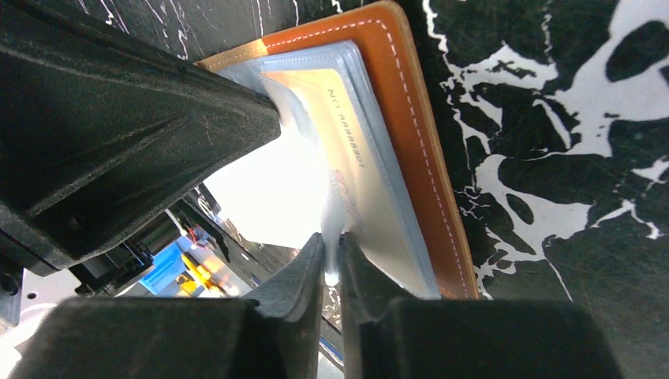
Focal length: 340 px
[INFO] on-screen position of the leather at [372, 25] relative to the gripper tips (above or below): above
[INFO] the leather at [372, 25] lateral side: right
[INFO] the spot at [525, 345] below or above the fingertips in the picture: below
